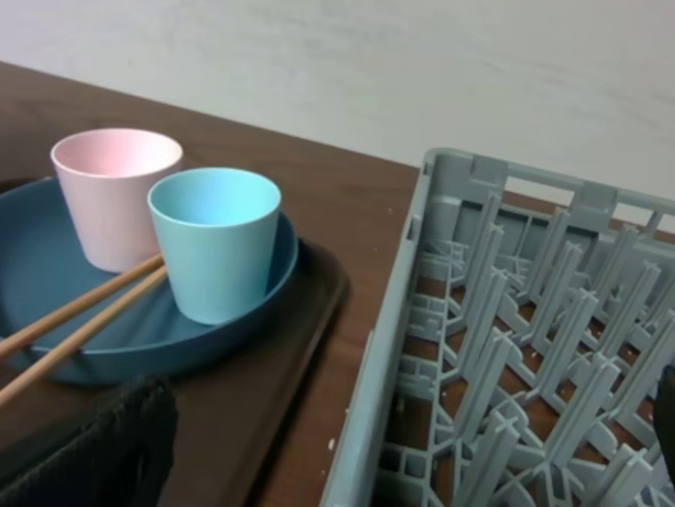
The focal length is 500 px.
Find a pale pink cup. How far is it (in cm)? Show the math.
Position in the image: (111, 162)
Edge pixels: (108, 129), (150, 255)
Span in pixels = sqrt((150 - 108)**2 + (255 - 129)**2) = 133 px
Real span ~ 9.2 cm
Distance from the camera = focal length * real span / span in pixels = 500 * 9.2 / 133 = 34.6 cm
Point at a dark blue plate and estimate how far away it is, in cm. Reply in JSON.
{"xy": [9, 270], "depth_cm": 30.8}
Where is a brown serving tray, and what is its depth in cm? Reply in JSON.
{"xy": [236, 395], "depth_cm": 28.3}
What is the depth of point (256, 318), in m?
0.293
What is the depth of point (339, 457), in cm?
15.8
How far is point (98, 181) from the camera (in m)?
0.288
